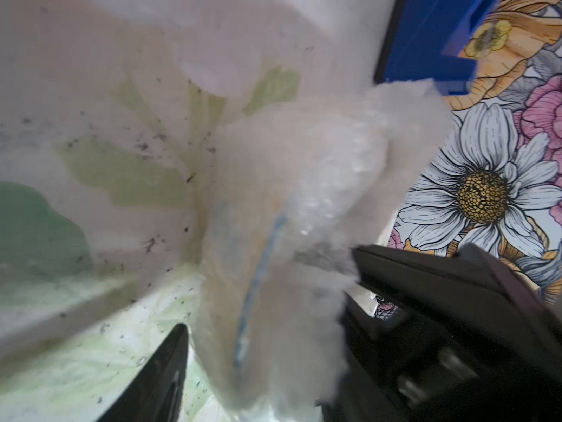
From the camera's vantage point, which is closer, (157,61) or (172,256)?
(157,61)

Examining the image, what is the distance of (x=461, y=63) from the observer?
188 millimetres

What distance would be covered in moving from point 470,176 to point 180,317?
2.101 feet

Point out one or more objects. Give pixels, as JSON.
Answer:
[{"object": "wrapped bowl", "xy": [260, 270]}]

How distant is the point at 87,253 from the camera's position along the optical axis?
2.76 inches

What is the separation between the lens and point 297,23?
0.365 feet

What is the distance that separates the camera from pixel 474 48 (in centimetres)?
51.0

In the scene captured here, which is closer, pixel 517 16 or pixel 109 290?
pixel 109 290

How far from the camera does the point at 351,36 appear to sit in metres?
0.16

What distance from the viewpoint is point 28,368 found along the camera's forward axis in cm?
6.7

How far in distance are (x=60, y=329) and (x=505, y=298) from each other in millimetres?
154

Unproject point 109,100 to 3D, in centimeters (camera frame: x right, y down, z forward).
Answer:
(-4.9, -3.0, 6.2)

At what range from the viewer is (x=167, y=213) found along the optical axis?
0.09 m

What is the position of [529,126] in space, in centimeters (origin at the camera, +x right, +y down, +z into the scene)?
(45.7, -14.8, 49.2)

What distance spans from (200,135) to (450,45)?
0.688ft

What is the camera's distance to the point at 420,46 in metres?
0.19

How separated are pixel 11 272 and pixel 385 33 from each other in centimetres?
26.1

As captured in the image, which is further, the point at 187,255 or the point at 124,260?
the point at 187,255
